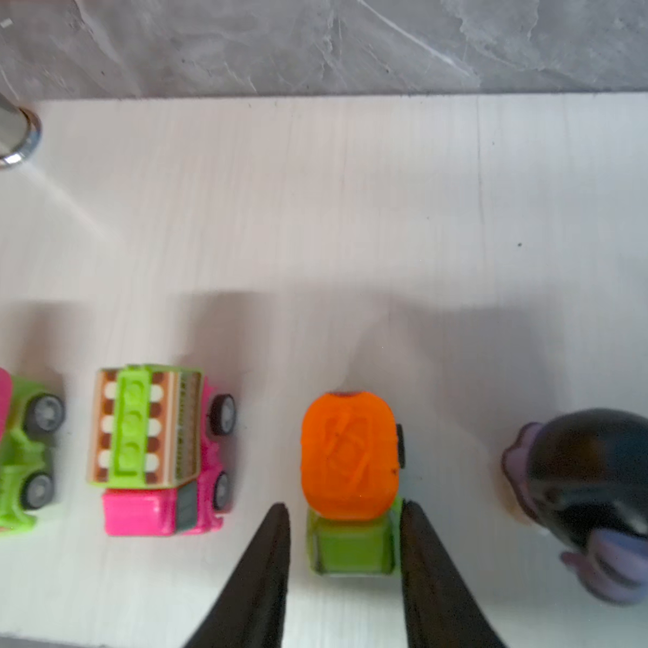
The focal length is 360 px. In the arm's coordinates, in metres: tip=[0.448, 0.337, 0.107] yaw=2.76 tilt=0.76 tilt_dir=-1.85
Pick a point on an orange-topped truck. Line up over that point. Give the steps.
Orange-topped truck: pixel (350, 453)
Going straight down, the gripper lands at: (347, 523)
Gap right in the picture ≈ 0.002 m
Gap up in the picture ≈ 0.016 m
Picture right, in the arm's axes = (cos(yaw), sin(yaw)) = (cos(2.76), sin(2.76)) = (-0.928, 0.372)
Picture up, in the arm's axes = (-sin(yaw), cos(yaw)) = (-0.372, -0.928)
Move = gap right × picture right + gap up × picture up = 0.002 × (-0.928, 0.372) + 0.016 × (-0.372, -0.928) = (-0.008, -0.014) m
New position = tip + move = (0.448, 0.337) + (-0.008, -0.014) = (0.440, 0.323) m
Distance to move = √((-0.008)² + (-0.014)²) = 0.016 m
Lined up before moving (within 0.02 m)? 0.016 < 0.02, so yes
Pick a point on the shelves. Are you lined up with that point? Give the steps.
Shelves: pixel (399, 224)
Going straight down, the gripper lands at: (347, 523)
Gap right in the picture ≈ 0.018 m
Gap up in the picture ≈ 0.095 m
Picture right, in the arm's axes = (cos(yaw), sin(yaw)) = (cos(2.76), sin(2.76)) = (-0.928, 0.372)
Picture up, in the arm's axes = (-sin(yaw), cos(yaw)) = (-0.372, -0.928)
Move = gap right × picture right + gap up × picture up = 0.018 × (-0.928, 0.372) + 0.095 × (-0.372, -0.928) = (-0.052, -0.081) m
New position = tip + move = (0.448, 0.337) + (-0.052, -0.081) = (0.396, 0.256) m
Distance to move = √((-0.052)² + (-0.081)²) = 0.096 m
Lined up (within 0.02 m)? 0.096 ≥ 0.02, so no
